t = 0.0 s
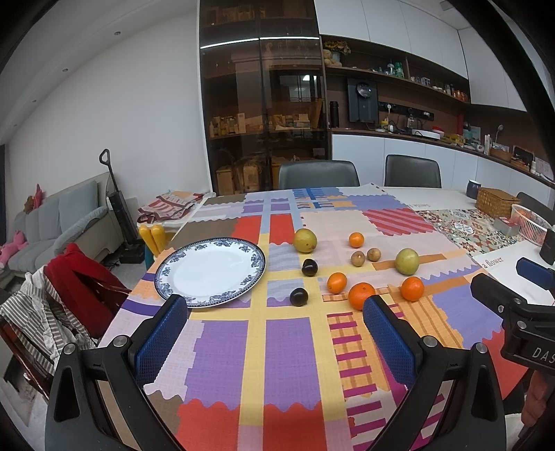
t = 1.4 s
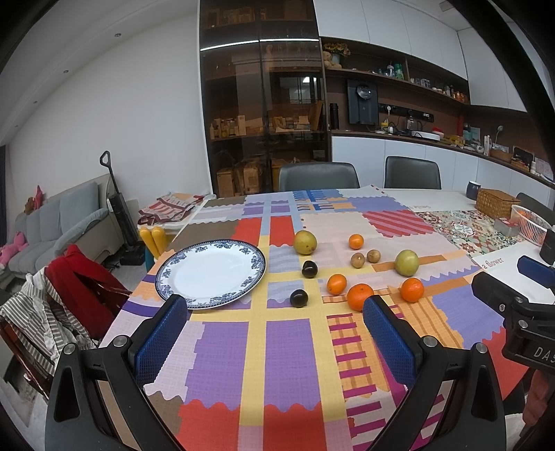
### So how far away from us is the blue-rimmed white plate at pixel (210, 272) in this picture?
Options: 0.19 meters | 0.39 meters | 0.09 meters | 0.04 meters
0.39 meters

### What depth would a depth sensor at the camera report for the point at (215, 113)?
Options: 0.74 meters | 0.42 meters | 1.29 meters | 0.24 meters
1.29 meters

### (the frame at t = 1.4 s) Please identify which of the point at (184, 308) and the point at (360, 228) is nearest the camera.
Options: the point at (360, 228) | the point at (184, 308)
the point at (184, 308)

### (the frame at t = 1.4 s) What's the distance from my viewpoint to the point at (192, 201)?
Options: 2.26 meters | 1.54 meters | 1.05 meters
1.54 meters

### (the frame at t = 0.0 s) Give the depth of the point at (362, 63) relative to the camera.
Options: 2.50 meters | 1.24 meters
1.24 meters

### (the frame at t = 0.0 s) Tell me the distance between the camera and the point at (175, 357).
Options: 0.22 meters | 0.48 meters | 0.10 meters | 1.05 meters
0.22 meters

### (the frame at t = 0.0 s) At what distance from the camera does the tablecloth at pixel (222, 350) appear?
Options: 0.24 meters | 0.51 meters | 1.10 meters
0.24 meters

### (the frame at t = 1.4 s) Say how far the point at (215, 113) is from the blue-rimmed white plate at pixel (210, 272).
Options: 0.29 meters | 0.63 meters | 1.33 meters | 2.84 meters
1.33 meters

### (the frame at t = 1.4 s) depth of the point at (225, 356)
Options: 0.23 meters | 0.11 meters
0.23 meters

